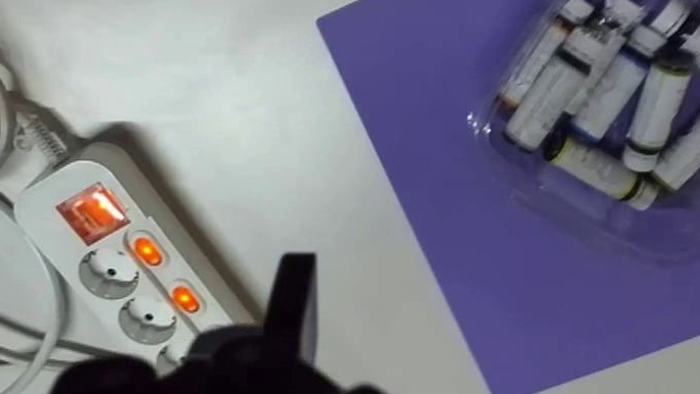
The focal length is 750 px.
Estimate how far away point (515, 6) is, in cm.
46.4
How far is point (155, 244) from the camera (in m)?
0.485
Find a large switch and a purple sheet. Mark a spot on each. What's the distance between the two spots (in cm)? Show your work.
Large switch: pixel (92, 213), depth ≈ 47.4 cm
Purple sheet: pixel (429, 165), depth ≈ 50.6 cm
Difference in the image plane ≈ 21.7 cm
Depth difference = 50.6 - 47.4 = 3.2 cm
Straight-line distance = sqrt(difference in the image plane^2 + depth difference^2) = sqrt(21.7^2 + 3.2^2) = 21.9 cm
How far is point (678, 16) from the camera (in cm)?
44.3
